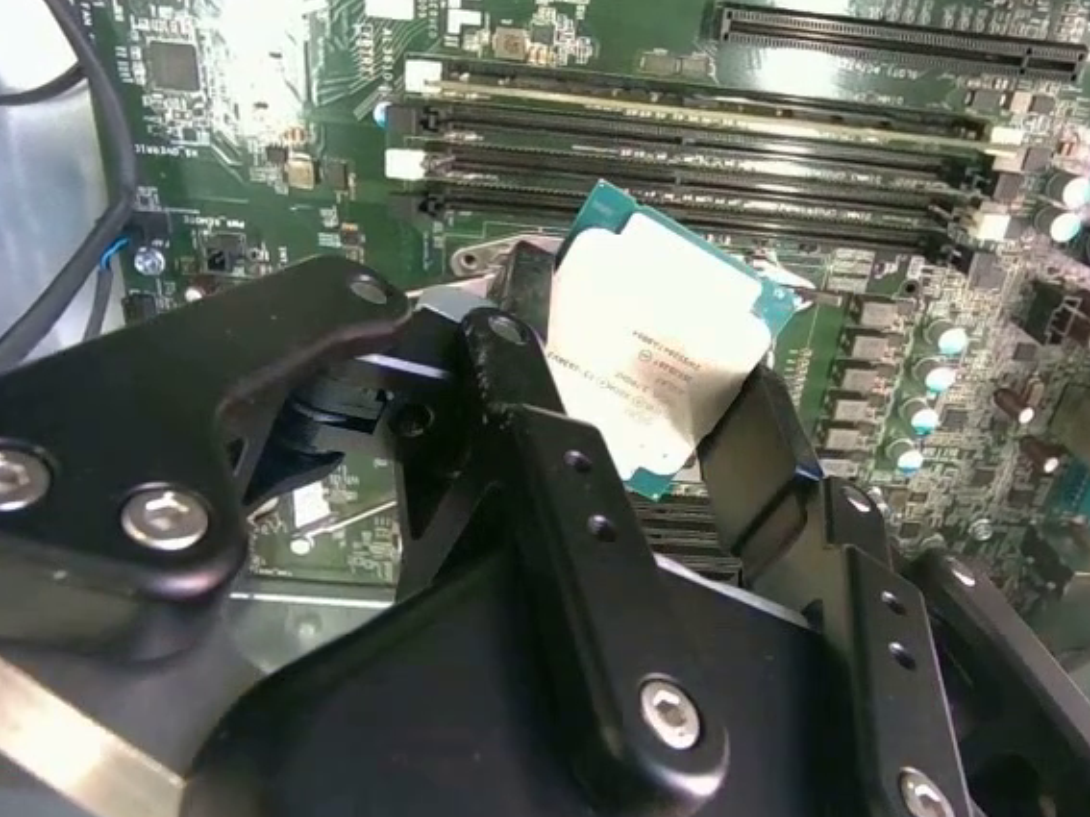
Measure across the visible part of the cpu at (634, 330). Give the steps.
Actual span ≈ 4.3 cm
Edges: (554, 270), (731, 402)
Span in the image = √((731 − 554)² + (402 − 270)²) = 221 px
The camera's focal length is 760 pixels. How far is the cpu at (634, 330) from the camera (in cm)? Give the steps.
Depth = focal length × actual span / span in the image = 760 × 4.3 / 221 = 14.8 cm
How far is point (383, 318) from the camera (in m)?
0.10
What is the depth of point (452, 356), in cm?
11.2
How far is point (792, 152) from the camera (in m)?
0.20
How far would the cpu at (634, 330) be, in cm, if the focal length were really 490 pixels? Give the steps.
Depth = focal length × actual span / span in the image = 490 × 4.3 / 221 = 9.5 cm
